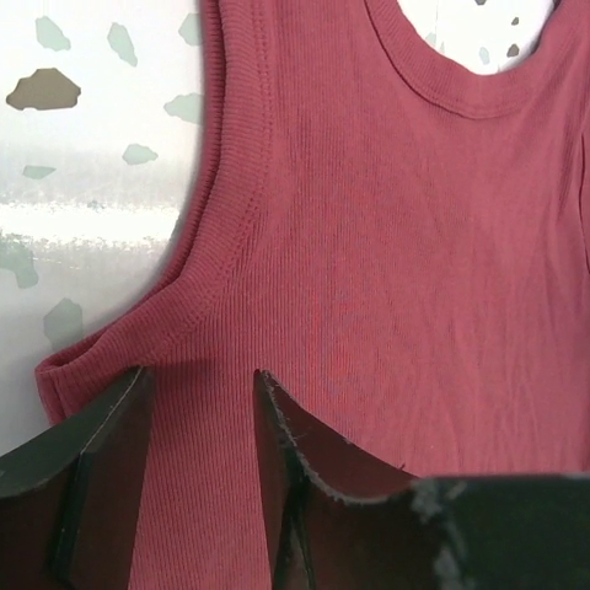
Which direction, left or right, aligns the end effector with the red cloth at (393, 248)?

Measured against the claw, the red cloth at (393, 248) lies right.

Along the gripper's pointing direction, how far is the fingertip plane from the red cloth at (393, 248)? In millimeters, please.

The forward distance from the fingertips along the tool axis to the red cloth at (393, 248) is 73 millimeters.

